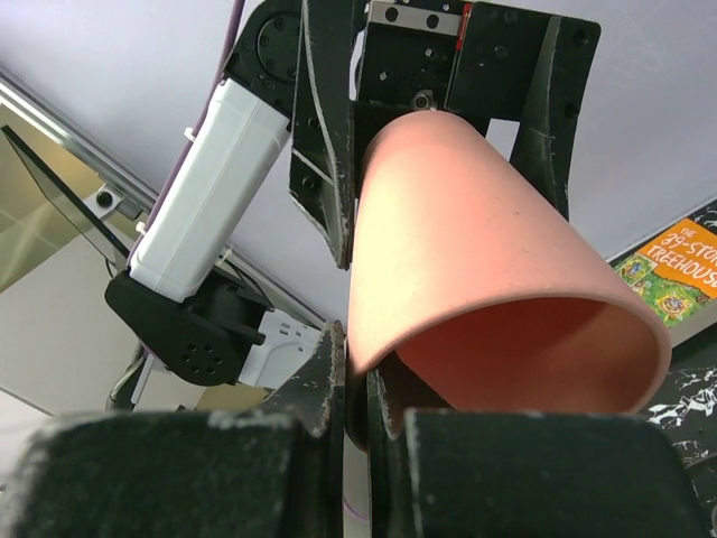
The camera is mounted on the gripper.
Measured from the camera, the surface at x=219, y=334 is 36 centimetres away.
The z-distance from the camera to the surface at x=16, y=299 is 193 centimetres.
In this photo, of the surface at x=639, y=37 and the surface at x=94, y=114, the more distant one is the surface at x=94, y=114.
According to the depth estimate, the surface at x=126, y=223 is 73 centimetres from the camera.
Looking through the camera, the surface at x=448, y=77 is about 22 centimetres away.
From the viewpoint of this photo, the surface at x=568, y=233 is 11 centimetres away.
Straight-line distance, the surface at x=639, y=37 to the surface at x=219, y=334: 56 centimetres.
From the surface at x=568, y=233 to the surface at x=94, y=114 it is 74 centimetres.
